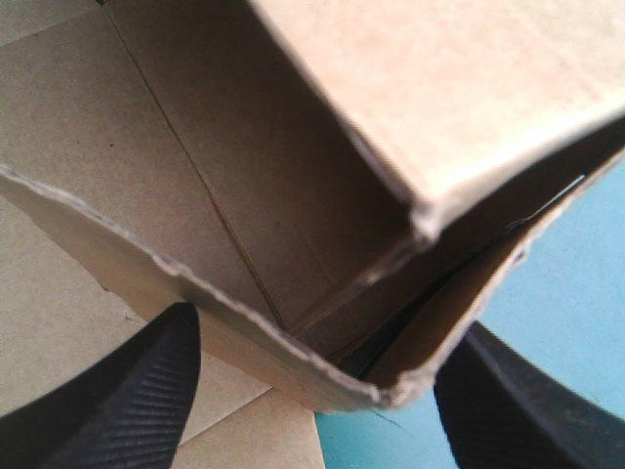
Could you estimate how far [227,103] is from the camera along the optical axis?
278 millimetres

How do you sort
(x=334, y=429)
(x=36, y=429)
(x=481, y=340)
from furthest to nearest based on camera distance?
(x=334, y=429), (x=481, y=340), (x=36, y=429)

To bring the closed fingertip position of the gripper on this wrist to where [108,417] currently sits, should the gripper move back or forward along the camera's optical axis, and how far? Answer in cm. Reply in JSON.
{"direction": "back", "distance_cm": 5.0}

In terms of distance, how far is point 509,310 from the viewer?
257 mm

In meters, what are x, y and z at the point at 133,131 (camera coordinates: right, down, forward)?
(-0.102, -0.046, 0.276)

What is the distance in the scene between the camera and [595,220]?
10.93 inches

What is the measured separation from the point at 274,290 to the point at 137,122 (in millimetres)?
126

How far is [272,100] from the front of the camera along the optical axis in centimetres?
27.6

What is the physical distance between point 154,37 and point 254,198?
0.393 feet

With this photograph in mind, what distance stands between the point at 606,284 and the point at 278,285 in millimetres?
178

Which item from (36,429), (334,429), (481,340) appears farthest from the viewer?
(334,429)

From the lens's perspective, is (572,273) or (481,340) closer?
(481,340)

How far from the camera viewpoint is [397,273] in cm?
24.4

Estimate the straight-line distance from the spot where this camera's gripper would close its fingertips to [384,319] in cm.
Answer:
12.3

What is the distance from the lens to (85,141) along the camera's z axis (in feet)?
0.90

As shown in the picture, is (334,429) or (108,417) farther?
(334,429)

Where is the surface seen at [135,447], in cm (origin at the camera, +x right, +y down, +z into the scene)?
(-3.0, 4.0, 8.3)

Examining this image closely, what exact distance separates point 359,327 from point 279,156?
0.10 m

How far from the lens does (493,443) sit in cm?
8.7

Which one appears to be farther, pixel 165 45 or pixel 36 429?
pixel 165 45

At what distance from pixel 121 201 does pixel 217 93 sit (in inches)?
3.21

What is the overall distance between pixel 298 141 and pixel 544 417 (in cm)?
21.2

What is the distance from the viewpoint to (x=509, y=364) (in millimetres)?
91

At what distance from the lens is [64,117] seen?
0.28 m

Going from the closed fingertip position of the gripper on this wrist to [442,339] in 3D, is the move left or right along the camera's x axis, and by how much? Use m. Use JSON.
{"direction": "right", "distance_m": 0.029}

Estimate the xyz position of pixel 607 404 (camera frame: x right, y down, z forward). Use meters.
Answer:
(0.147, 0.095, 0.241)

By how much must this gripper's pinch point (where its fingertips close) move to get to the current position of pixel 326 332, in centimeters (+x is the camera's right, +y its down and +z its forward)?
(0.6, 2.7, 11.4)
